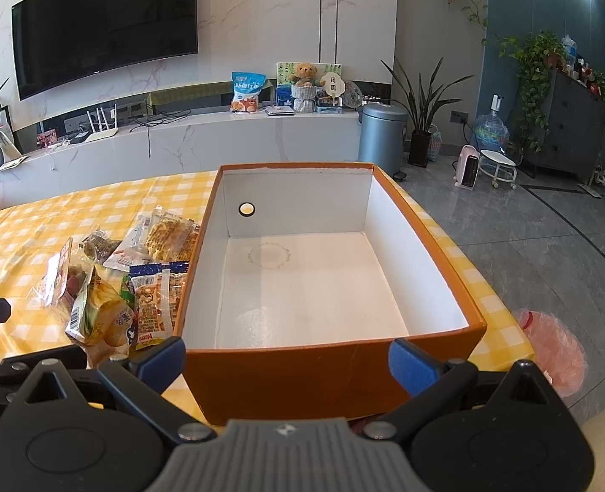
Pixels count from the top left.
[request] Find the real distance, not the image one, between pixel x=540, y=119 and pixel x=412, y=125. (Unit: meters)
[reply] 1.16 metres
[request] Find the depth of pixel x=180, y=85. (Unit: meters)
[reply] 1.60 metres
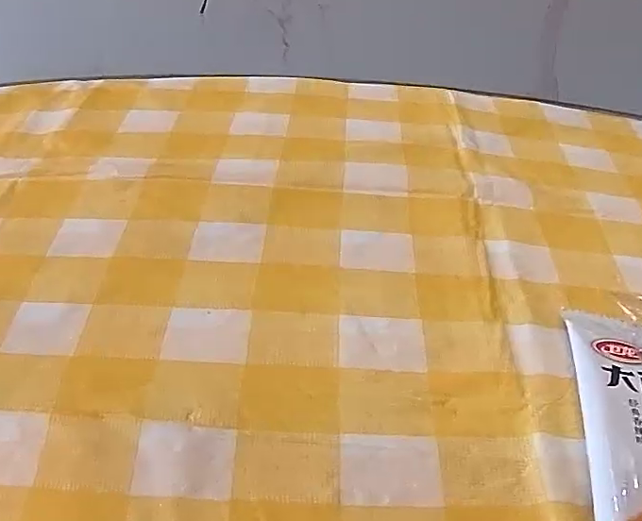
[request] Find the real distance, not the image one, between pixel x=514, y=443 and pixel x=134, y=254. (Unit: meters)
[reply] 0.17 metres
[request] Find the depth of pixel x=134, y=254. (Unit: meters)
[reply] 0.29 metres
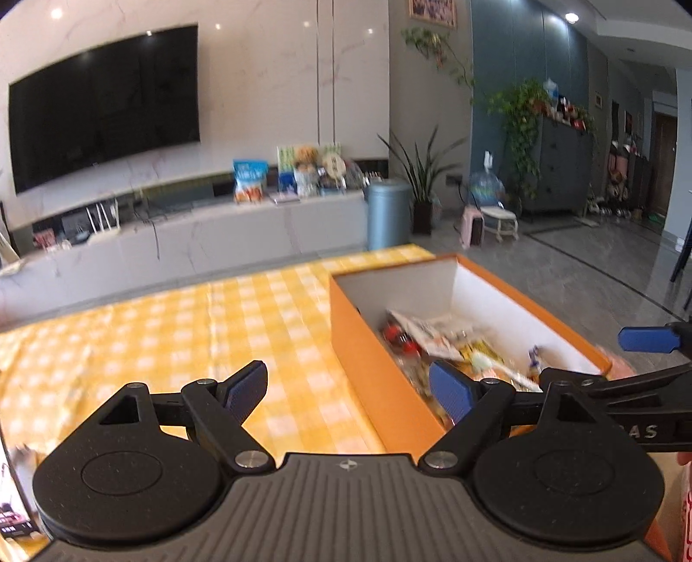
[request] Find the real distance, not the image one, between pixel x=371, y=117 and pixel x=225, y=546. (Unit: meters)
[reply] 2.09 metres
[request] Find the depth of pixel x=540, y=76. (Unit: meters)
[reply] 2.12 metres
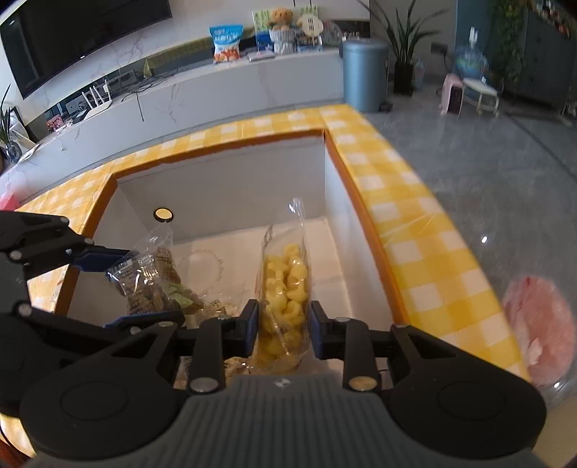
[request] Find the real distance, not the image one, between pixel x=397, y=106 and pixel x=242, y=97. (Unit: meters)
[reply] 0.92 metres
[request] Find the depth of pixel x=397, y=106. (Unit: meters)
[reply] 1.38 metres
